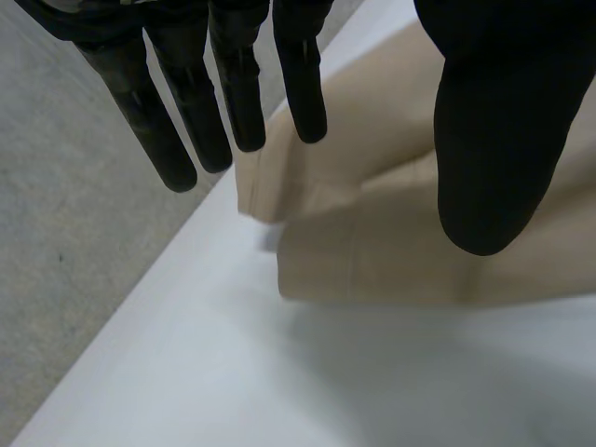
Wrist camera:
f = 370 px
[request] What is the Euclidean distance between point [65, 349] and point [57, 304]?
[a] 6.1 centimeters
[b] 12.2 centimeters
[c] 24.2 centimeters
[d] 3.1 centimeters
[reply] [a] 6.1 centimeters
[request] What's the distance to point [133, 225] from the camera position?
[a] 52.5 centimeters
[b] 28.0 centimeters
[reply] [a] 52.5 centimeters
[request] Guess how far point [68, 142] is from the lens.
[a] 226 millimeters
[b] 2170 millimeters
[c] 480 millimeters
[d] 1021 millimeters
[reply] [c] 480 millimeters
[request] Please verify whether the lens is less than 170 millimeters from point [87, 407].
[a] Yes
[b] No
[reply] [b] No
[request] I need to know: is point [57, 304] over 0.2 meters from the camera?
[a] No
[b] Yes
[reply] [b] Yes
